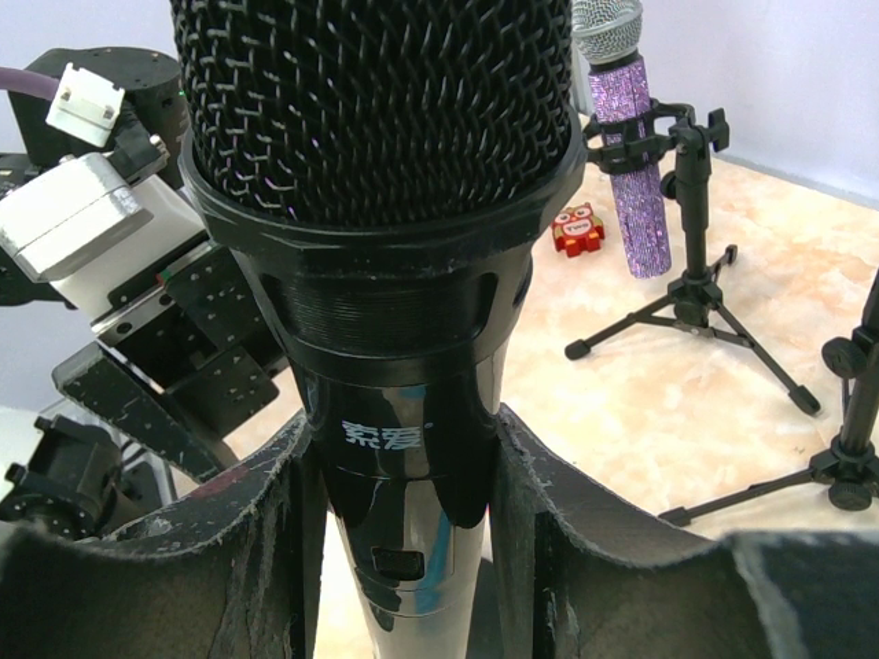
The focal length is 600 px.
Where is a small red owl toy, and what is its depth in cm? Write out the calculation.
Position in the image: (578, 229)
Opposite edges: (554, 236), (602, 225)
Apparent size = sqrt((602 - 554)^2 + (236 - 225)^2) = 49 px
Physical size ≈ 5.3 cm
Depth = focal length * physical size / apparent size = 600 * 5.3 / 49 = 64.9 cm
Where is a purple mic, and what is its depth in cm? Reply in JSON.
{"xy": [614, 55], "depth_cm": 42.7}
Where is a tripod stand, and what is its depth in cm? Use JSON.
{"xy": [691, 291], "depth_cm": 47.5}
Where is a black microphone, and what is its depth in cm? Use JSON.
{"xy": [385, 154], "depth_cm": 6.7}
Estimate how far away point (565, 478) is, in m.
0.10
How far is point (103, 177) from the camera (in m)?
0.19
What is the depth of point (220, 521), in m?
0.08
